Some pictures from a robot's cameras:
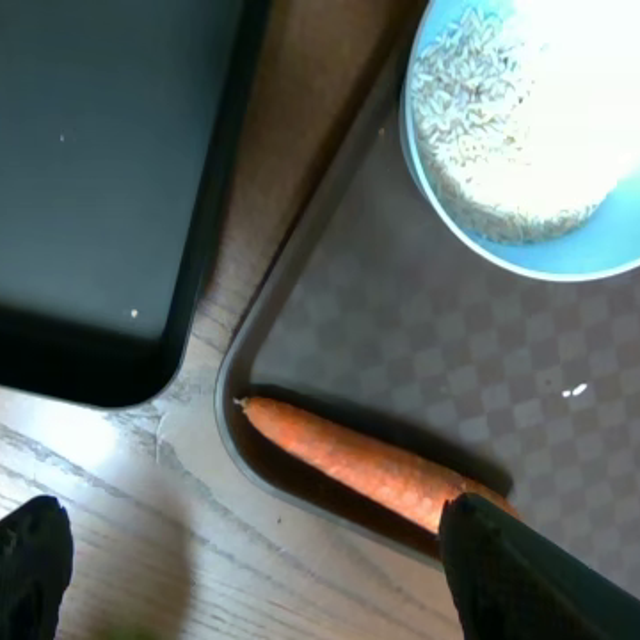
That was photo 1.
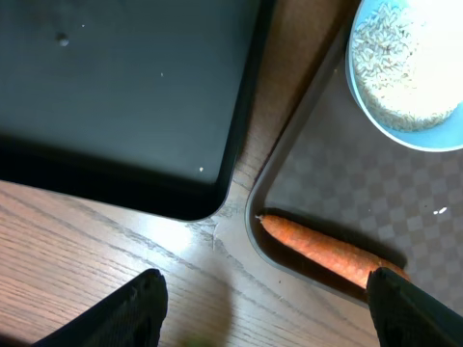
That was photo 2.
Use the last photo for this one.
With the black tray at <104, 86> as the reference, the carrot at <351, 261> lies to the right in the picture.
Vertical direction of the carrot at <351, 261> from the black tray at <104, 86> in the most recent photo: down
